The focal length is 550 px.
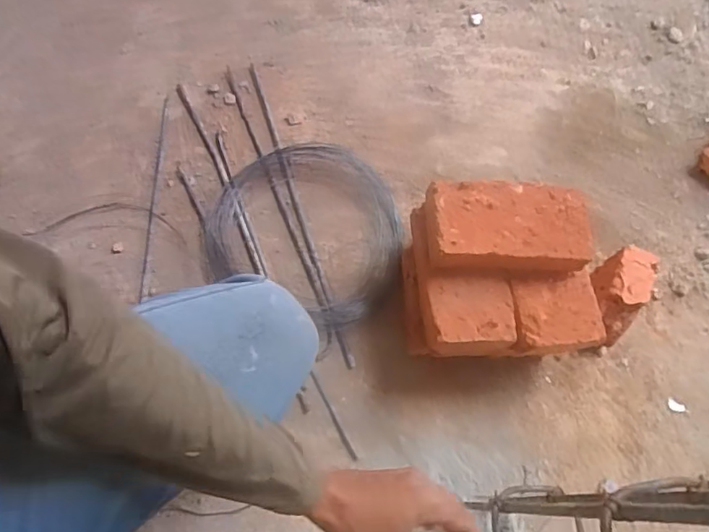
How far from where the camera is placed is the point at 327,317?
30.72 inches

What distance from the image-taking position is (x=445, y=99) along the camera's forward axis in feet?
3.225

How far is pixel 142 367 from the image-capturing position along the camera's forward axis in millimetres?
379

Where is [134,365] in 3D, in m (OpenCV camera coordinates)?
(-0.152, 0.069, 0.377)

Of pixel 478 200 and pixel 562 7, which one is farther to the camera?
pixel 562 7

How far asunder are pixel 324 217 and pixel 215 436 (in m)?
0.526

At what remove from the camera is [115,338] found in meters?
0.376

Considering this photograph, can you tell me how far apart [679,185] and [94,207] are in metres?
0.960

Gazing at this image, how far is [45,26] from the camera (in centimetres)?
95.6

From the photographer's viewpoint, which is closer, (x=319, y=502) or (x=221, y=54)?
(x=319, y=502)

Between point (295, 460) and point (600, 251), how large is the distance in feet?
2.285

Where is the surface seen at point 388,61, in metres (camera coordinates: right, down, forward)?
(0.061, -0.371, 1.004)

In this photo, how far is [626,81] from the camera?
103.8 centimetres

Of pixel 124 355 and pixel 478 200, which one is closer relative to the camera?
pixel 124 355

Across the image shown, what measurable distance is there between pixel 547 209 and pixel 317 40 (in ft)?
1.829

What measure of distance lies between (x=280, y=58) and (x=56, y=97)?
1.256ft

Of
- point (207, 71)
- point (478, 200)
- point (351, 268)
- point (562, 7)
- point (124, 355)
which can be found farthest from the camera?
point (562, 7)

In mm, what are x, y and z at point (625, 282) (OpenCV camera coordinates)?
(371, 22, 767)

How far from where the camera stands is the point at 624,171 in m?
0.952

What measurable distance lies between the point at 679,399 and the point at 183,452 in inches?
28.60

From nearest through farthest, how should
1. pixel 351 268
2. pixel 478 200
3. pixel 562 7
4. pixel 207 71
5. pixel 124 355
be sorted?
pixel 124 355 < pixel 478 200 < pixel 351 268 < pixel 207 71 < pixel 562 7

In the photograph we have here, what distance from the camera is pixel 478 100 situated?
1.002 meters

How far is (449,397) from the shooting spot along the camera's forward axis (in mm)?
788
